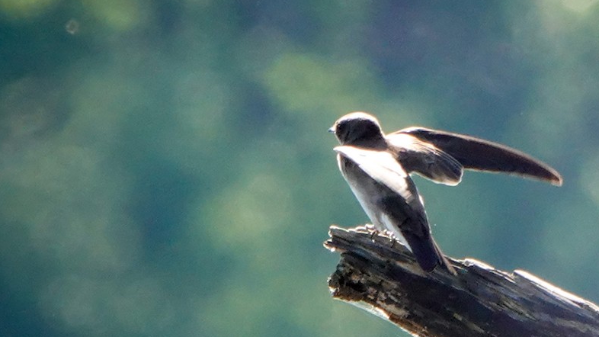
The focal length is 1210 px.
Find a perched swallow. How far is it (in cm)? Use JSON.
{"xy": [426, 158], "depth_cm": 76.6}
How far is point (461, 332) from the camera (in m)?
0.638
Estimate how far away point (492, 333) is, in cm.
63.5
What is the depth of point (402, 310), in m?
0.648
